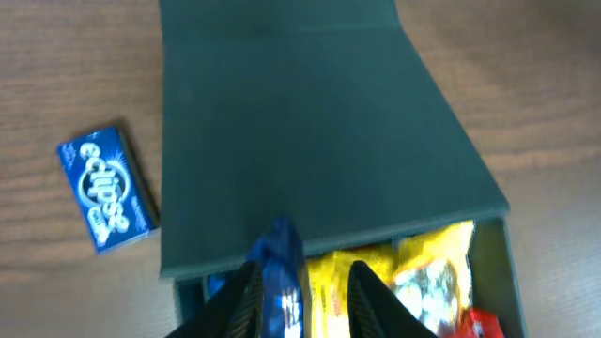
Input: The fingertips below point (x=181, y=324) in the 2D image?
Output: no
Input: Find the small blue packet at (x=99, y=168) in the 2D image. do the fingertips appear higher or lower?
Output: lower
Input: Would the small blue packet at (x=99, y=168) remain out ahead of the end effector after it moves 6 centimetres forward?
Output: yes
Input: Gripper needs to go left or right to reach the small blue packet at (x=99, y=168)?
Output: left
